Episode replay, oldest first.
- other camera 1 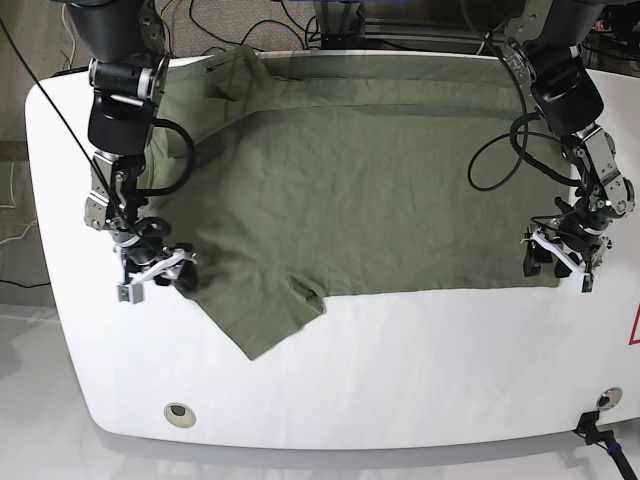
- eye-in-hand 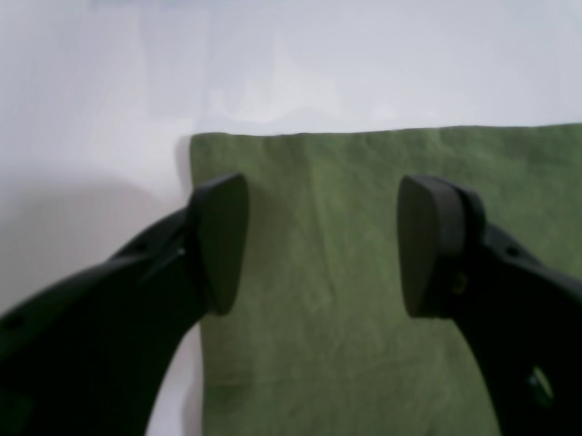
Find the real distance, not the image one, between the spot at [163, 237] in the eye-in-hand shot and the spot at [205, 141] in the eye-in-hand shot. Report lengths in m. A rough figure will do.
0.09 meters.
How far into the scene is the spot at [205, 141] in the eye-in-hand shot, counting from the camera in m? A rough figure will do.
0.17 meters.
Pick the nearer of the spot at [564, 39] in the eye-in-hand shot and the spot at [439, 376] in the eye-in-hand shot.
The spot at [439, 376] in the eye-in-hand shot.
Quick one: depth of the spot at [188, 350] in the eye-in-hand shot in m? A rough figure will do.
0.15 meters.
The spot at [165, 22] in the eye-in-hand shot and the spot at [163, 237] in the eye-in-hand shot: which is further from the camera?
The spot at [165, 22] in the eye-in-hand shot.
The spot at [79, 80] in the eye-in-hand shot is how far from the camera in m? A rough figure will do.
0.17 meters.
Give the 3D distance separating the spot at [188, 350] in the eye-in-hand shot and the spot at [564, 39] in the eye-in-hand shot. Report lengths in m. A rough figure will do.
0.26 meters.
